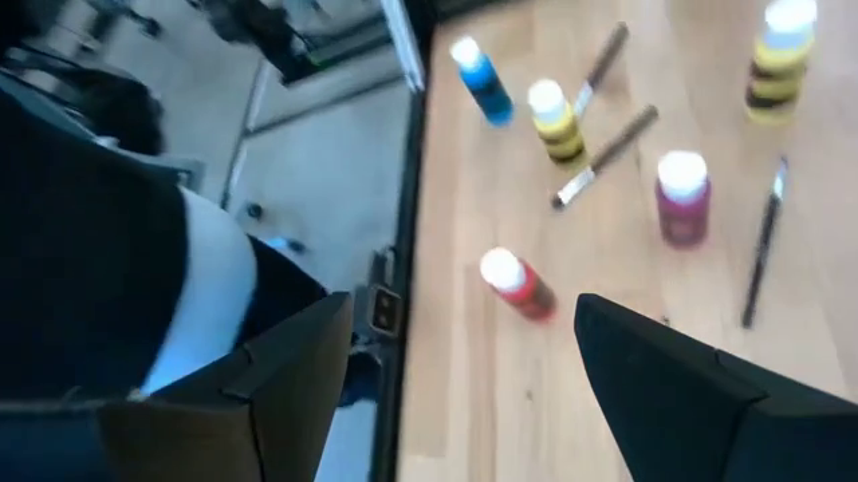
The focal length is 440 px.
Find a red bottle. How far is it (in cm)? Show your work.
Location: (507, 273)
Opposite edges: (504, 298), (532, 269)
Apparent size = √((532 − 504)² + (298 − 269)²) = 40 px
True size ≈ 3.1 cm
Distance from the camera = focal length × true size / apparent size = 440 × 3.1 / 40 = 34.1 cm
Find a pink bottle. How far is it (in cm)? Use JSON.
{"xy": [684, 188], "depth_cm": 27.6}
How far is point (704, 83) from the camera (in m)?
0.40
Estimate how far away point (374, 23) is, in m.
0.68
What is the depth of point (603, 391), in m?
0.09
